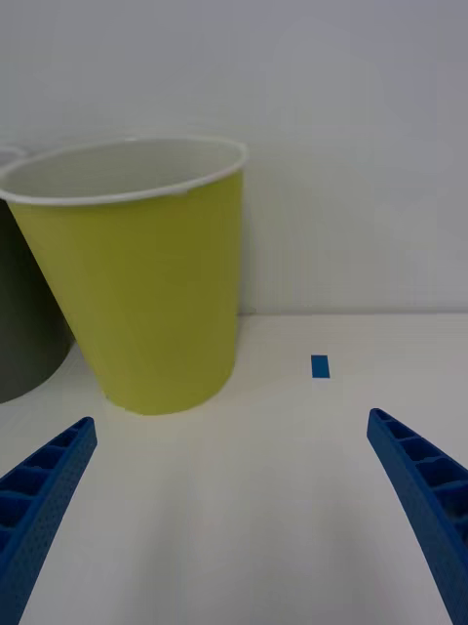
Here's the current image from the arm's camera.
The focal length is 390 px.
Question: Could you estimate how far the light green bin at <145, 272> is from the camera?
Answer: Approx. 27.8 cm

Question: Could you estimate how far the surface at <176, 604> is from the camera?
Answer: Approx. 24.9 cm

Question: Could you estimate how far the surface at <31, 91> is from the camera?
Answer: Approx. 39.3 cm

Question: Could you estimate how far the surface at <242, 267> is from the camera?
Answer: Approx. 48.5 cm

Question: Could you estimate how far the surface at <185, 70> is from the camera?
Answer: Approx. 37.4 cm

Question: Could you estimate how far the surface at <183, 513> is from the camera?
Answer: Approx. 30.0 cm

